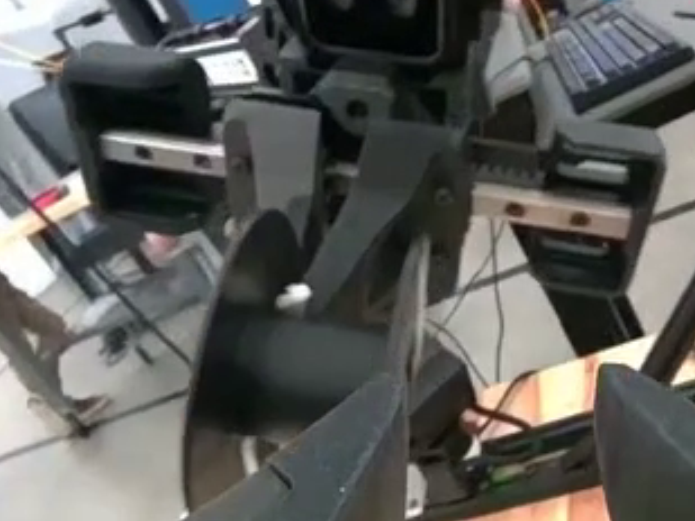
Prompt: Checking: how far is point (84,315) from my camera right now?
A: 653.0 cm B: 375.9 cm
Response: B

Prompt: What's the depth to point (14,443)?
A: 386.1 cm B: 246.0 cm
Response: A

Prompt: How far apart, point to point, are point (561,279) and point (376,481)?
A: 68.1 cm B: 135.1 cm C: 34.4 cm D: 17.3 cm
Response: D

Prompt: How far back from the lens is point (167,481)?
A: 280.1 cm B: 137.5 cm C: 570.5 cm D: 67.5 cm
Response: A

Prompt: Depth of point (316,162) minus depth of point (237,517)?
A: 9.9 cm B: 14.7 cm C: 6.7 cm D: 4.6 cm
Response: B

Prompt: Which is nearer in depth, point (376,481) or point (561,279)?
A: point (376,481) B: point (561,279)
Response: A

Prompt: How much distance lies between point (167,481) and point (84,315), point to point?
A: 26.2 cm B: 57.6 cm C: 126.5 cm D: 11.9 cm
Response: C

